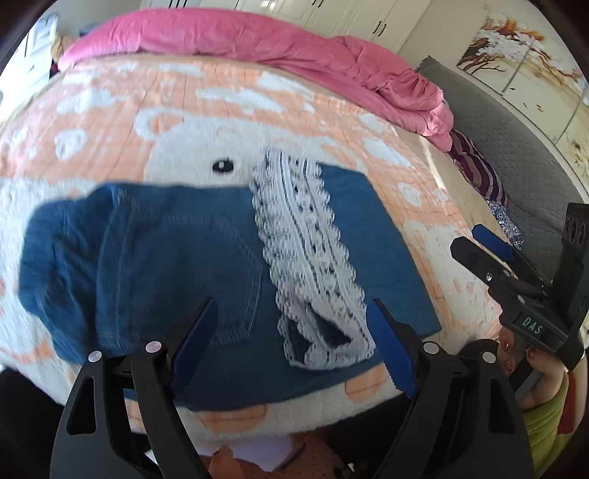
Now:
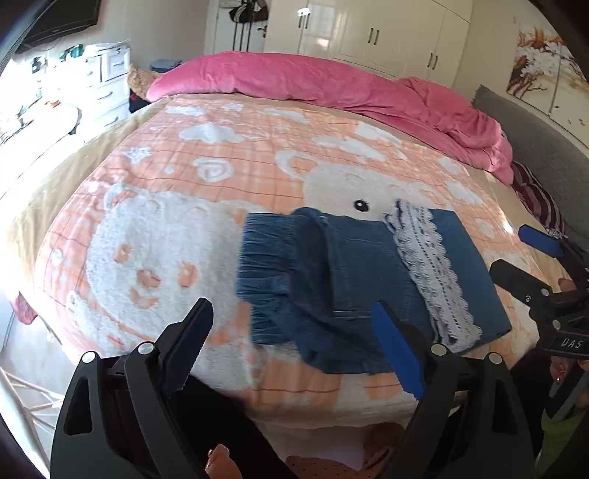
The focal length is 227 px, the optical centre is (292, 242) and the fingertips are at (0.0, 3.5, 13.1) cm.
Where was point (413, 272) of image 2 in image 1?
[271, 248]
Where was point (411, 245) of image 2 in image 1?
[275, 209]
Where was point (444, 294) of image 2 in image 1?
[315, 282]
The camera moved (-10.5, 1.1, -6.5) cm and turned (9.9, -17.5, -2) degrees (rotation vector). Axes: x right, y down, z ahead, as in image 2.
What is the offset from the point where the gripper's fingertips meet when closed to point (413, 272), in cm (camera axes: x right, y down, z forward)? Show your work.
In image 1: (271, 248)
Lens distortion: too large to triangulate
Depth by eye ≈ 23.0 cm
Right of the camera ≈ 13.8 cm
Down from the camera ≈ 3.4 cm
From the fingertips = (right, down, depth) - fingertips = (13.8, 3.4, 23.0) - (0.0, 3.5, 13.1) = (13.8, -0.1, 9.9) cm
If I closed now, would that point be between the fingertips? no
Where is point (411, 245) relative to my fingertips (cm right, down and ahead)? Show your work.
In image 1: (275, 209)
Lens distortion: too large to triangulate
Depth by eye ≈ 24.9 cm
Right of the camera ≈ 14.4 cm
Down from the camera ≈ 0.4 cm
From the fingertips = (right, down, depth) - fingertips = (14.4, 0.4, 24.9) - (0.0, 3.5, 13.1) = (14.4, -3.1, 11.8) cm
If I closed now, would that point be between the fingertips? no
